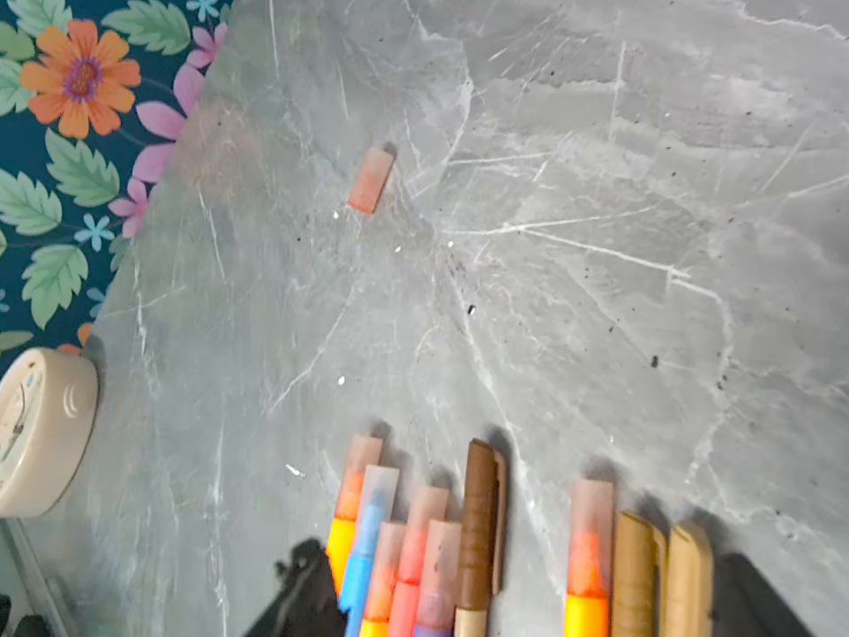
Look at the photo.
Tell me the gap between the fingertips and the purple pen at (437, 606). Answer: 0.165 metres
How far must the jaws travel forward to reach the level of the translucent pinkish cap at (431, 499)? Answer: 0.122 metres
The translucent pinkish cap at (431, 499): left or right of the hand? Answer: left
